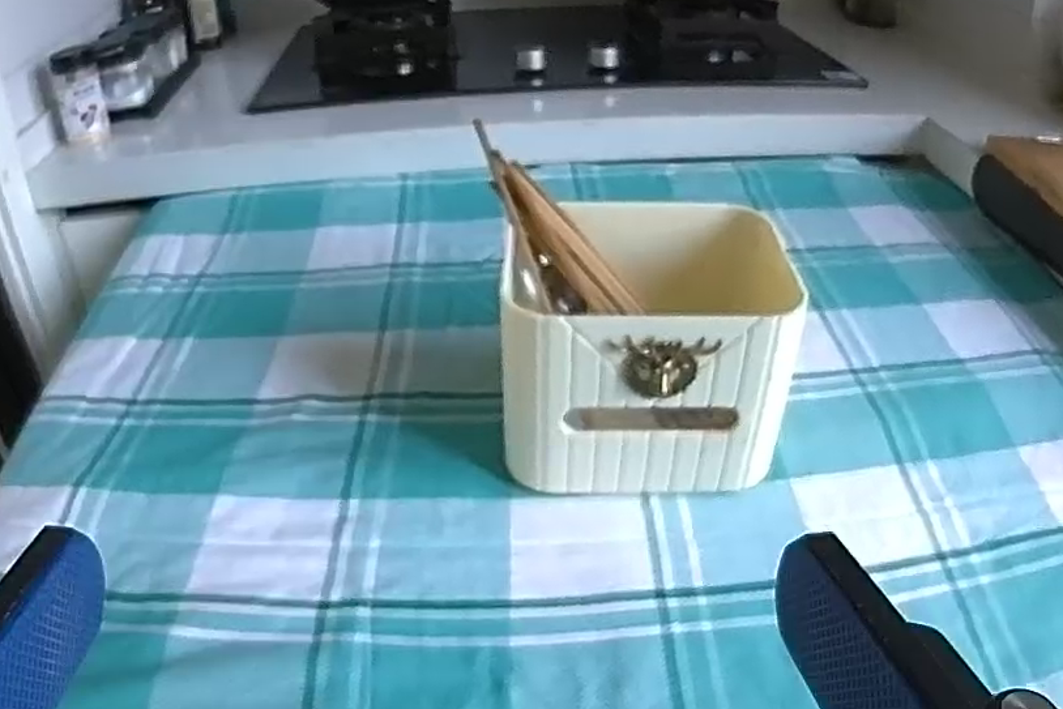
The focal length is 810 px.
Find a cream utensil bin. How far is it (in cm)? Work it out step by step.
Pixel: (670, 400)
Opposite edges: (502, 347), (798, 347)
Size in pixels = 798 - 502 = 296 px
Actual size ≈ 15.6 cm
Depth = focal length × actual size / size in pixels = 810 × 15.6 / 296 = 42.7 cm
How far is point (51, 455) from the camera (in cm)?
50.8
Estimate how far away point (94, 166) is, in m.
0.83
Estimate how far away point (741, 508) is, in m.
0.43
